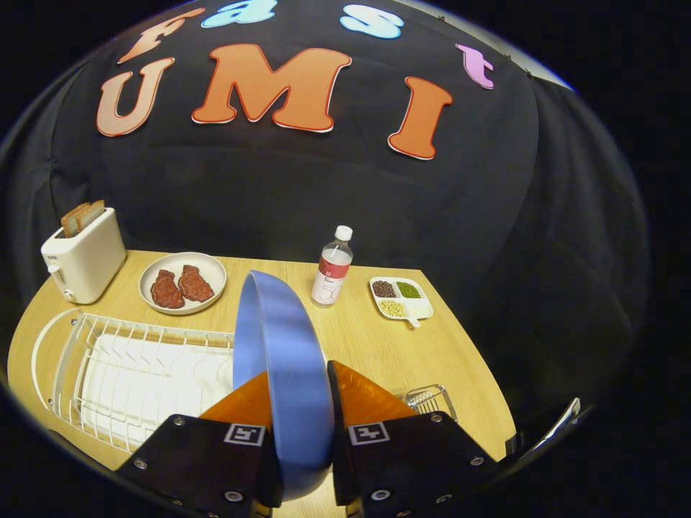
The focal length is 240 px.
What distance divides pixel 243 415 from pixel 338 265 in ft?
1.19

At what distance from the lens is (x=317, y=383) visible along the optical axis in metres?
0.08

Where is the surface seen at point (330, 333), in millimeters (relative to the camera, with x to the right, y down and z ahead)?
(-25, 163, 430)

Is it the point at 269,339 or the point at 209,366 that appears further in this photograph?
the point at 209,366

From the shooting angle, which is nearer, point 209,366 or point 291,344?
point 291,344

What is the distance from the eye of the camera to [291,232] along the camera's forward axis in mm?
652

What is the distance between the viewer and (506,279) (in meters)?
0.72

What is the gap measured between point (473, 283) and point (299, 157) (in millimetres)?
791

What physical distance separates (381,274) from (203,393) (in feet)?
1.82

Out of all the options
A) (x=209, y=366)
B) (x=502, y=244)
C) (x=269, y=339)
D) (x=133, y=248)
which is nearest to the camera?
(x=269, y=339)

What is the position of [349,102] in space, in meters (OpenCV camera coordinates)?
(0.032, -0.443, 0.460)

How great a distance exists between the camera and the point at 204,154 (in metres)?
0.46

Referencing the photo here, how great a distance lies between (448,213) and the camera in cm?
72.3

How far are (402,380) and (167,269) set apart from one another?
0.56 metres

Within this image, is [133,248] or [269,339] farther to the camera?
[133,248]

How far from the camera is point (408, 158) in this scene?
1.927ft

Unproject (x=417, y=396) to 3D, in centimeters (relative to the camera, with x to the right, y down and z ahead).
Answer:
(10.7, 20.8, 25.6)

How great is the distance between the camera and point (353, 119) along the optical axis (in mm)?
492

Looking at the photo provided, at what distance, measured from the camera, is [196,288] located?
40.2cm

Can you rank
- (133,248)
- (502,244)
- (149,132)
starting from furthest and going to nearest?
1. (502,244)
2. (133,248)
3. (149,132)

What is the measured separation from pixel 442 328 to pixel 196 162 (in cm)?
76.6

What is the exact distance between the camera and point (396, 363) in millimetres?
389

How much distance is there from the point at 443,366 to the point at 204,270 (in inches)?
22.42
